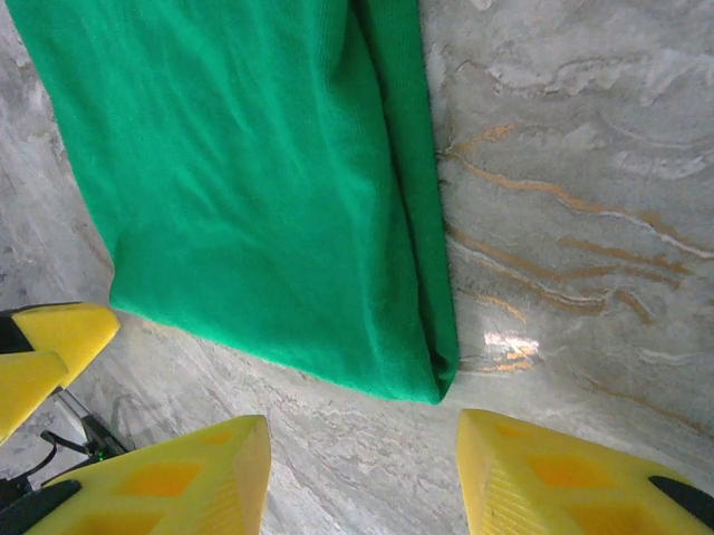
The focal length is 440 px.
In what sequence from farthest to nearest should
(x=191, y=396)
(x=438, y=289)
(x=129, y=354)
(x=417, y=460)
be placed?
(x=129, y=354)
(x=191, y=396)
(x=417, y=460)
(x=438, y=289)

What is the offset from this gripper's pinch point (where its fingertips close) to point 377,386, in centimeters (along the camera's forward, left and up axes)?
(2.8, -0.4, 0.2)

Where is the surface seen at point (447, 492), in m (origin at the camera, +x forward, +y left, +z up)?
(0.133, -0.027, -0.069)

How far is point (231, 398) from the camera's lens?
221 mm

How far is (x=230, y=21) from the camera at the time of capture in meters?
0.121

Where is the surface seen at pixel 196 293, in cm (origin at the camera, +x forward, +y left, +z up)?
(17.2, 6.4, -1.0)

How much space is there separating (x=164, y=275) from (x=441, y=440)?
134 millimetres

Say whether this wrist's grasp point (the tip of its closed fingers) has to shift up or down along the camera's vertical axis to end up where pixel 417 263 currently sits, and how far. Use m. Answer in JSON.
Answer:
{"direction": "up", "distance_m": 0.037}

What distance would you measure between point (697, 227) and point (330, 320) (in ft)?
0.294

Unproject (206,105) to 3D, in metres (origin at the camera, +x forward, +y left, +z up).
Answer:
(0.142, 0.050, 0.053)

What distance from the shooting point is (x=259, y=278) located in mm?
147

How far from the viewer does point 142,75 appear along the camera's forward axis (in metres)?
0.165

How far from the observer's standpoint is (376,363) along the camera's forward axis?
120 millimetres

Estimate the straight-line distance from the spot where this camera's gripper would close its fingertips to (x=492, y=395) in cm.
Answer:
3.8

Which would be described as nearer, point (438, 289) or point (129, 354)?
point (438, 289)

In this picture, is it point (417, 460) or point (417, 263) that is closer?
point (417, 263)

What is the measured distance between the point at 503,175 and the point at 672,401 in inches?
2.18

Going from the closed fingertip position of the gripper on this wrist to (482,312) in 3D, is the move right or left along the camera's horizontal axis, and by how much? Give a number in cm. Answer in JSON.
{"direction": "right", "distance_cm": 2.9}

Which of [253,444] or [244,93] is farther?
[244,93]

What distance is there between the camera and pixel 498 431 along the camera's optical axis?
3.13 inches

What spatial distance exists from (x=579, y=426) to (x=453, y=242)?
0.166ft

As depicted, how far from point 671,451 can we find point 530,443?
3.5 centimetres

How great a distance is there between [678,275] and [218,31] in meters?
0.130

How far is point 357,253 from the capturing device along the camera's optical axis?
0.114 meters

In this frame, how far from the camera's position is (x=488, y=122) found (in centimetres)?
9.3

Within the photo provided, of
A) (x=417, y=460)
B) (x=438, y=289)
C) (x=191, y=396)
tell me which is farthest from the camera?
(x=191, y=396)

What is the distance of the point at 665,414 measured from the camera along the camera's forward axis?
0.085 m
